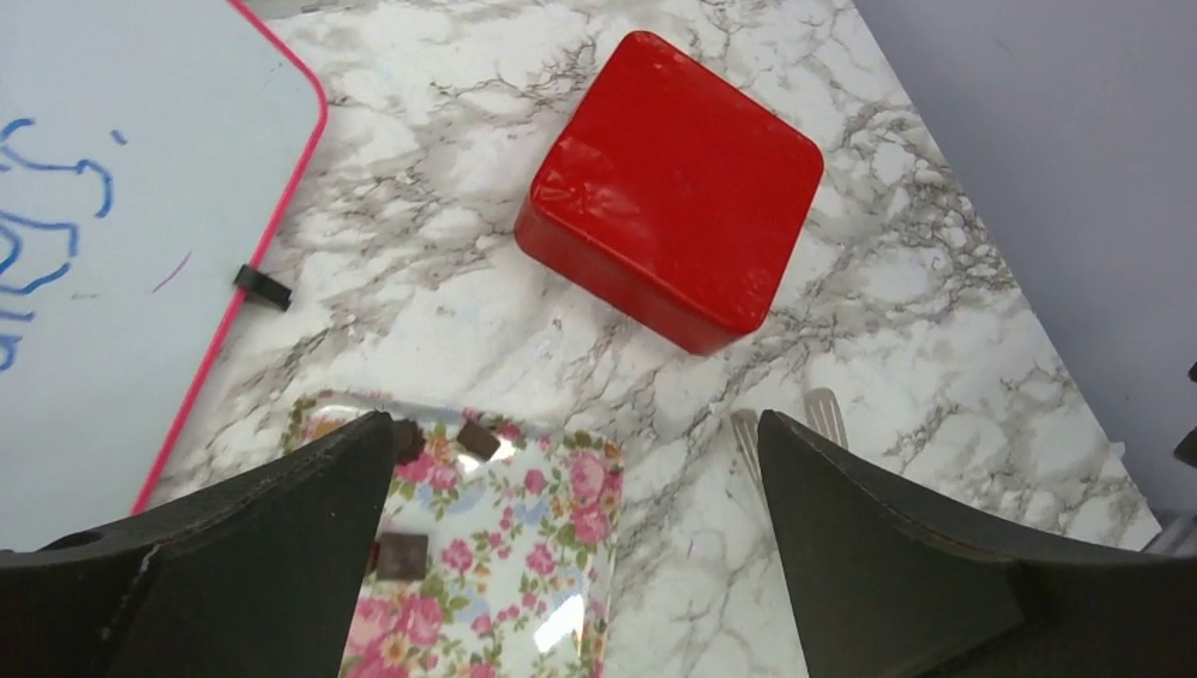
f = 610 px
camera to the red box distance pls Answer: Measured from the camera, the red box is 423 millimetres away.
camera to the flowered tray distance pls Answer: Measured from the camera, the flowered tray is 380 millimetres away.
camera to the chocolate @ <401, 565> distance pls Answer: Measured from the camera, the chocolate @ <401, 565> is 352 millimetres away.
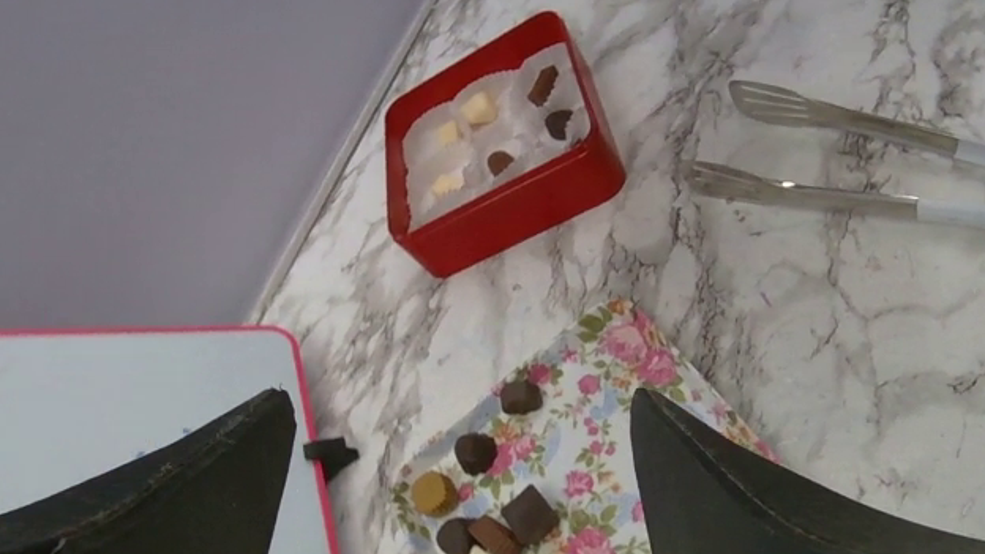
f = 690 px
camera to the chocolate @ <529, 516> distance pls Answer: Measured from the camera, the chocolate @ <529, 516> is 404 millimetres away.
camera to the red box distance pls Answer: Measured from the camera, the red box is 503 millimetres away.
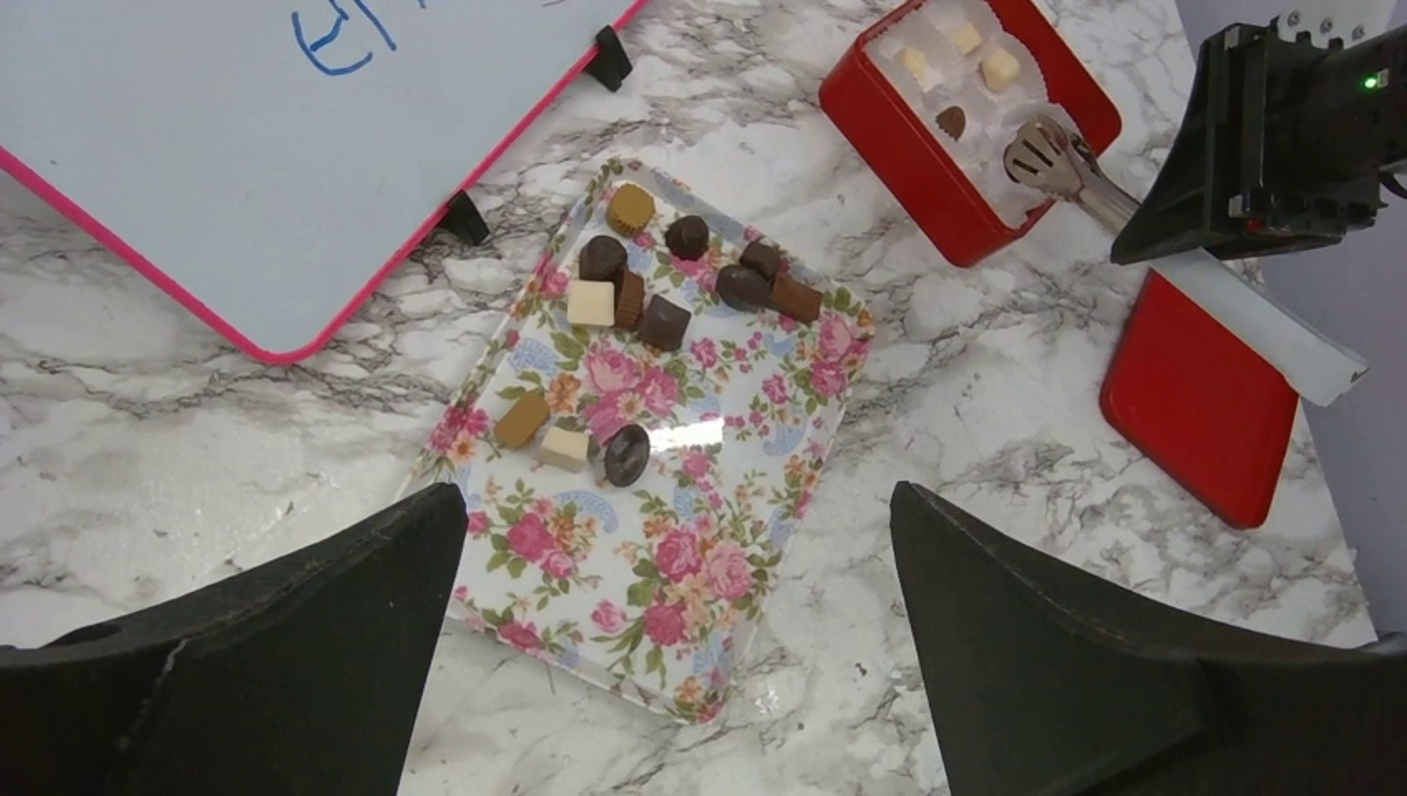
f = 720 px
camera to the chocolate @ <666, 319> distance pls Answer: Measured from the camera, the chocolate @ <666, 319> is 434 millimetres away.
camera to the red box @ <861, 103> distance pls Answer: Measured from the camera, the red box @ <861, 103> is 513 millimetres away.
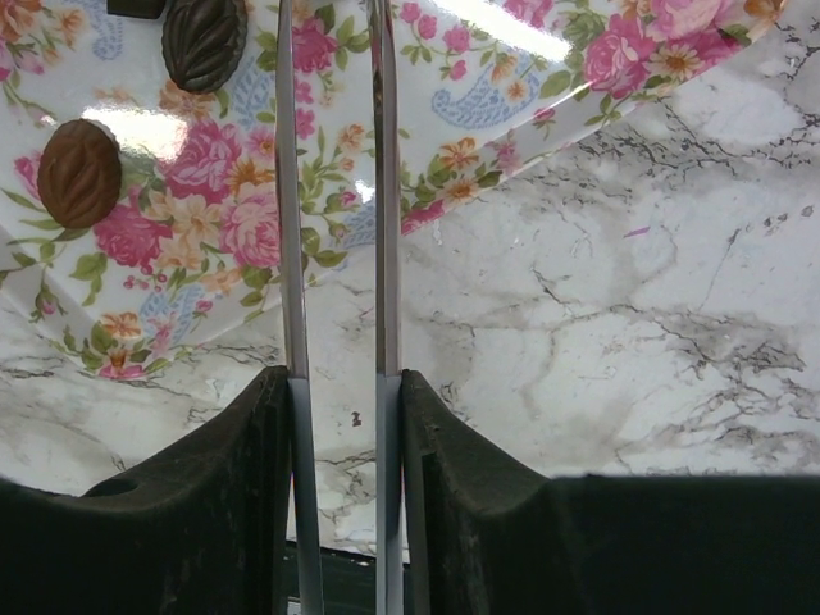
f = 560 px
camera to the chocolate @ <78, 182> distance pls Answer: Measured from the camera, the chocolate @ <78, 182> is 181 millimetres away.
